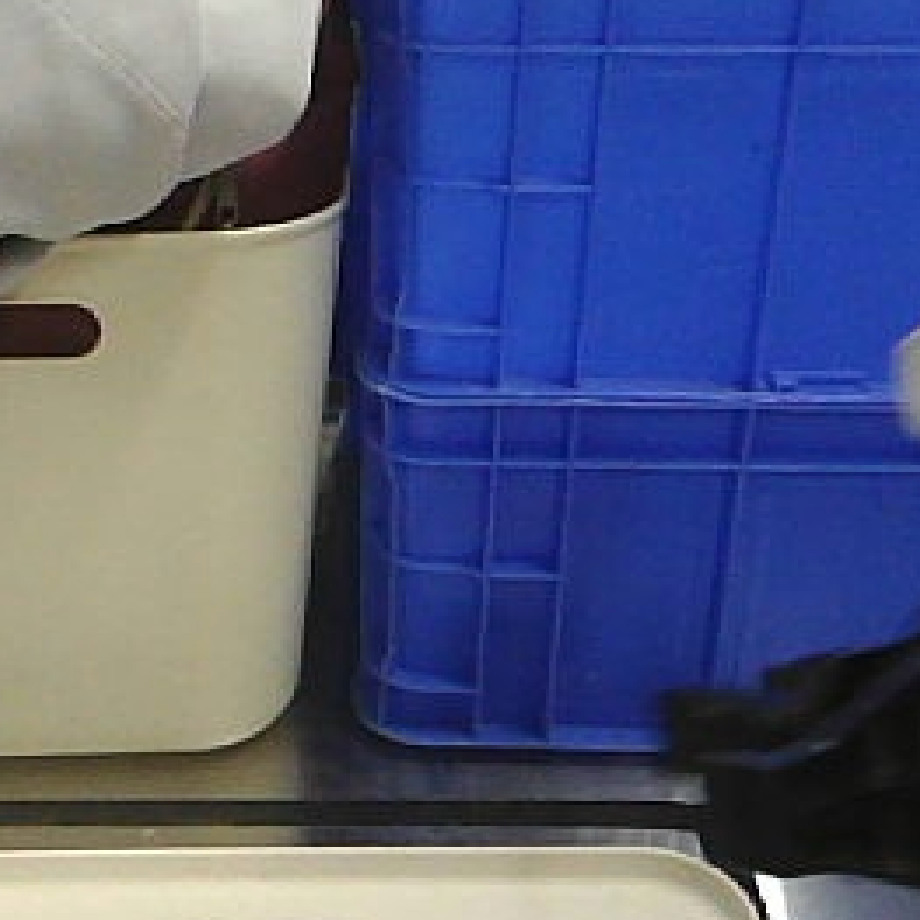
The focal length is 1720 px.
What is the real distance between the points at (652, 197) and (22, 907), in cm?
34.1
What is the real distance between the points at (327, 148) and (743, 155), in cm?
14.9
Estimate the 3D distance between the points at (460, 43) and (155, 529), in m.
0.211
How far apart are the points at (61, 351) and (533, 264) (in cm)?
17.3
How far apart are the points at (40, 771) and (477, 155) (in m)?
0.304
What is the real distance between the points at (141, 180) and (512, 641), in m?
0.267
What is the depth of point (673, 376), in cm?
63.3
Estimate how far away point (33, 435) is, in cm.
63.1
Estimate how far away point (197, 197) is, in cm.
60.7
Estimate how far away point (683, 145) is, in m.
0.600
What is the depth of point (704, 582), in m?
0.673
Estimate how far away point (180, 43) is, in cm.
51.4
